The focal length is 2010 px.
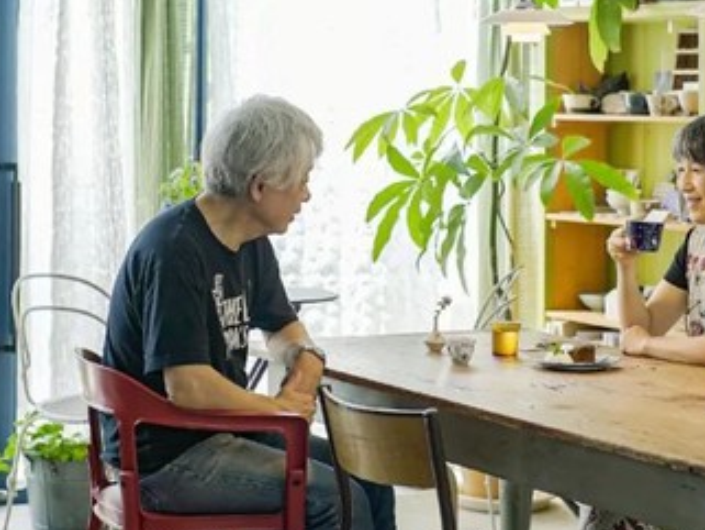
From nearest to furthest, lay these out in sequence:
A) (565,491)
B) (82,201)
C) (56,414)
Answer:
(565,491), (56,414), (82,201)

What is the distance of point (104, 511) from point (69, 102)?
2702 millimetres

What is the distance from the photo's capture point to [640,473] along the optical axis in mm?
3685

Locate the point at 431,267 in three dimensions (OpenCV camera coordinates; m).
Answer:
(0.30, 0.01, 7.66)

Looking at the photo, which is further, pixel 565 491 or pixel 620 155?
pixel 620 155

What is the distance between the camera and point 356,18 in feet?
24.4

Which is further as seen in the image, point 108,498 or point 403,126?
point 403,126

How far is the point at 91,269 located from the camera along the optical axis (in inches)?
271

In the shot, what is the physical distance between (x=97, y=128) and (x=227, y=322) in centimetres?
265

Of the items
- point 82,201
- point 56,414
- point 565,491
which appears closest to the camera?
point 565,491

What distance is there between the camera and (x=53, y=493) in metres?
6.48

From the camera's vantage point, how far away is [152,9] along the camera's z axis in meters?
6.89

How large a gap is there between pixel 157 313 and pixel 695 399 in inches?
44.1

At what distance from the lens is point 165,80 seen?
22.7ft

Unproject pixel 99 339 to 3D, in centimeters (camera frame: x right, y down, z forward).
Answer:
(-87, 26, 694)

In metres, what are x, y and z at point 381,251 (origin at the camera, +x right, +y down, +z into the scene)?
(0.10, -0.05, 6.94)

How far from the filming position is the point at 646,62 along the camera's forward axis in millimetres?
7241

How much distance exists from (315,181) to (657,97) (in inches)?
51.5

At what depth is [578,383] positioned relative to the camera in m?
4.31

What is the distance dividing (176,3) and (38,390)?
4.62 feet

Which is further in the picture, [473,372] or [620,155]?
[620,155]

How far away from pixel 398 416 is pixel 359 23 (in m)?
3.84

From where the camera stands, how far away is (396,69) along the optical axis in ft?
24.7
